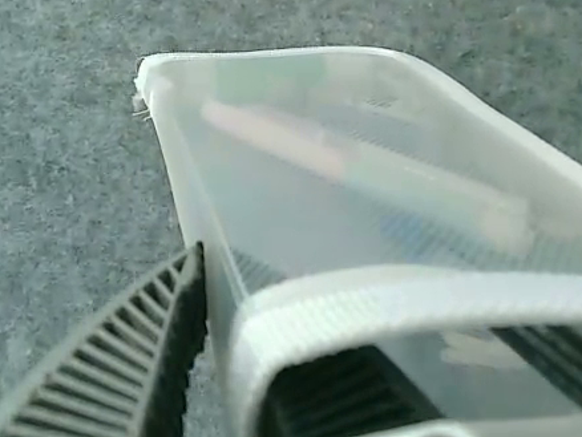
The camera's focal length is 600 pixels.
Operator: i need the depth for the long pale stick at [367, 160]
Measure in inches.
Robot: about 9.7 inches
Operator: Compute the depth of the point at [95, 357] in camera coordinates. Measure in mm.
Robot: about 99 millimeters
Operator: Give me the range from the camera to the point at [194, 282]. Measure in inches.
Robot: about 5.1 inches
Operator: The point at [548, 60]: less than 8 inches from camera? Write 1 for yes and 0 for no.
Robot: 0
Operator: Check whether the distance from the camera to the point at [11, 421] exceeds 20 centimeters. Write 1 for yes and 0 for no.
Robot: 0
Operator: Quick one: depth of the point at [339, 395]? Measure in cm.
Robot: about 9.6 centimeters
